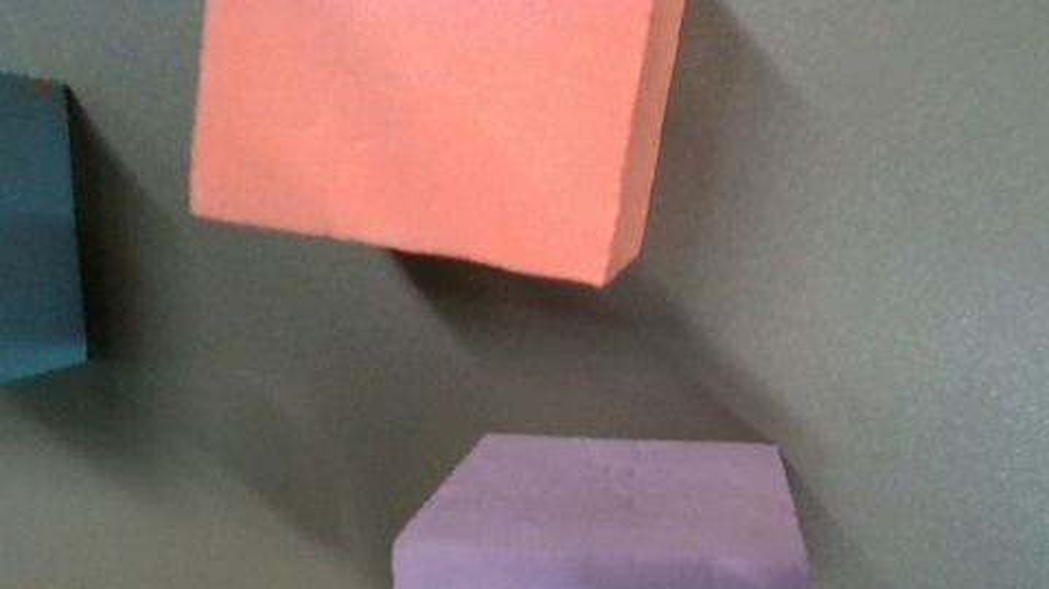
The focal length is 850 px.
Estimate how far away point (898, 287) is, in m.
0.171
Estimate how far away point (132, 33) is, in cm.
17.7
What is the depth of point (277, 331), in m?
0.186
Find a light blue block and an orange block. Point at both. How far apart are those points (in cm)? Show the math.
Light blue block: pixel (5, 263), depth ≈ 16.8 cm
Orange block: pixel (447, 1), depth ≈ 11.2 cm
Gap across the image ≈ 10.5 cm
Depth gap = 16.8 - 11.2 = 5.6 cm
Distance = sqrt(gap across the image^2 + depth gap^2) = sqrt(10.5^2 + 5.6^2) = 11.9 cm
